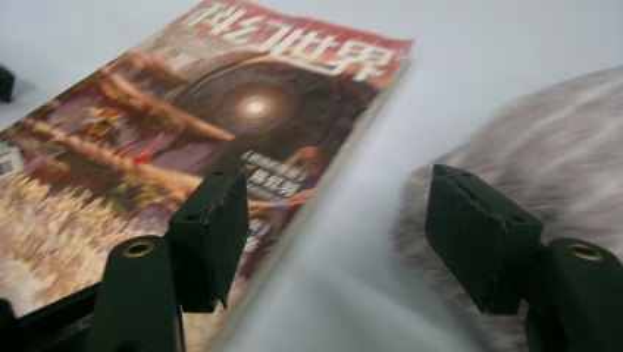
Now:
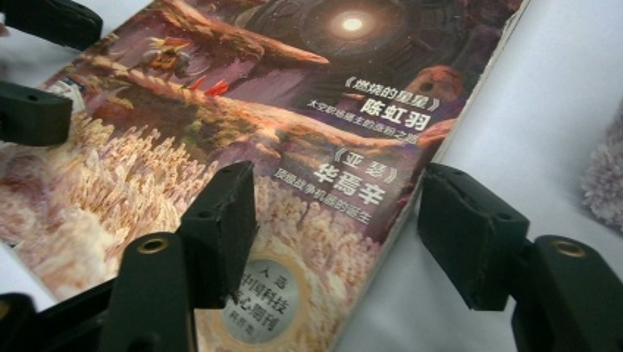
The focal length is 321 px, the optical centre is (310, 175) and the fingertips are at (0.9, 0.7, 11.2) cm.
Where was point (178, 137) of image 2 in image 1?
[106, 197]
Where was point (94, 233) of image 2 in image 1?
[25, 280]
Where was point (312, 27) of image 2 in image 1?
[225, 107]
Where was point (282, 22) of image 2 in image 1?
[202, 102]
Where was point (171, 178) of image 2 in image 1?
[96, 232]
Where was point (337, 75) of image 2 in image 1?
[237, 150]
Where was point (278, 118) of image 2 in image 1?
[189, 183]
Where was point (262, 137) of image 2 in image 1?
[174, 198]
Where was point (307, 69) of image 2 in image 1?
[216, 143]
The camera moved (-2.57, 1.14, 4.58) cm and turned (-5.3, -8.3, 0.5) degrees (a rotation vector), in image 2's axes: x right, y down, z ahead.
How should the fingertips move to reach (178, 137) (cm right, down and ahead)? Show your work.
Match in image 1: (106, 197)
Lens distortion: small
Without the rotation = (106, 197) rotated by (5.3, 8.3, -0.5) degrees = (167, 168)
Parallax in y = 168 - 137 = 31 px
Pixels from centre = 168 - 175 = -7 px
Depth = (focal length · move down - pixels from centre · move ahead) / parallax = (321 · 1.14 - (-7) · 4.58) / 31 = (365.94 - (-32.06)) / 31 = 398 / 31 = 12.8 cm
Right of the camera = (x - centre x) · depth / focal length = (178 - 310) · 12.8 / 321 = -5.3 cm
Down from the camera = (y - centre y) · depth / focal length = (137 - 175) · 12.8 / 321 = -1.5 cm
Offset = (right, down, depth) - fingertips = (-5.3, -1.5, 12.8) - (0.9, 0.7, 11.2) = (-6.2, -2.2, 1.6) cm
Between the fingers? no
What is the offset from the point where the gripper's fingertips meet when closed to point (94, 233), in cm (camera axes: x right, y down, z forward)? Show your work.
Match in image 1: (25, 280)
Lens distortion: small, but there's too little parallax to triangulate reliably
Depth ≈ 10.9 cm
Right of the camera = (x - centre x) · depth / focal length = (94 - 310) · 10.9 / 321 = -7.3 cm
Down from the camera = (y - centre y) · depth / focal length = (233 - 175) · 10.9 / 321 = 2.0 cm
Offset = (right, down, depth) - fingertips = (-7.3, 2.0, 10.9) - (0.9, 0.7, 11.2) = (-8.2, 1.3, -0.3) cm
Between the fingers? no
